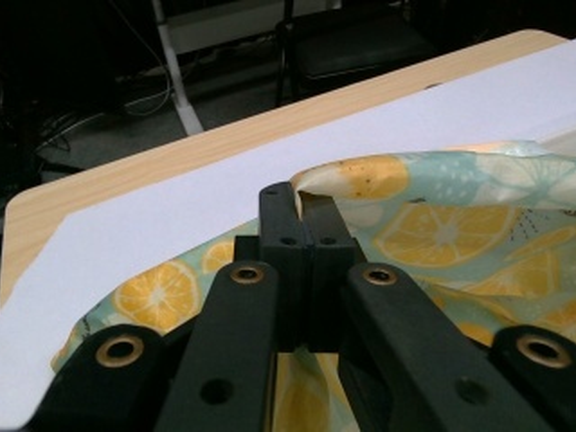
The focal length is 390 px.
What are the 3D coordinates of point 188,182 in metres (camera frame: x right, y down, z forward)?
(-0.104, -0.034, 0.398)

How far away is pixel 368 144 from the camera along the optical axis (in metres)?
0.424

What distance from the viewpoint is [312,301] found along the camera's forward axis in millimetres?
85

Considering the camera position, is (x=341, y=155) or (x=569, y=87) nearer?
(x=341, y=155)

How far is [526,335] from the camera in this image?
6.2 centimetres

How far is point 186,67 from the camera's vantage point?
1970 millimetres

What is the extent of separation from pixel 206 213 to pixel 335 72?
0.838 m

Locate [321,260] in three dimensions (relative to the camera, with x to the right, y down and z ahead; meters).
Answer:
(0.007, 0.009, 0.083)

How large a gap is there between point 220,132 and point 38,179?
4.193 ft

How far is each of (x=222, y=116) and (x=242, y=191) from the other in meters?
1.407

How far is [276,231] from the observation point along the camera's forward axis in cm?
9.1

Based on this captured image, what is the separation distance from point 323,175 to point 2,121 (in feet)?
5.816

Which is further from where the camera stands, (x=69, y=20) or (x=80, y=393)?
(x=69, y=20)

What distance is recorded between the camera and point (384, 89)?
0.531 meters

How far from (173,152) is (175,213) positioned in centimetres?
12.6

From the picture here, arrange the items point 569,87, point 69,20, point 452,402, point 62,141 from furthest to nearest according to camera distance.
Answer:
point 62,141, point 69,20, point 569,87, point 452,402

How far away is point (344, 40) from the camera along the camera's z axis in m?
1.150

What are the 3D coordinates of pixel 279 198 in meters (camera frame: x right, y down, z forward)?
(-0.003, -0.005, 0.110)

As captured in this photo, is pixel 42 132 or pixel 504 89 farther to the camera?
pixel 42 132

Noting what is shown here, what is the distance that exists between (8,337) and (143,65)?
6.168 ft

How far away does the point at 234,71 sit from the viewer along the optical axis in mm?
1996

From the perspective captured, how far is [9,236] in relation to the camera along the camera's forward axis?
384mm

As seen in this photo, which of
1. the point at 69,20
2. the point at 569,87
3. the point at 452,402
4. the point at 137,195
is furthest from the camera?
the point at 69,20
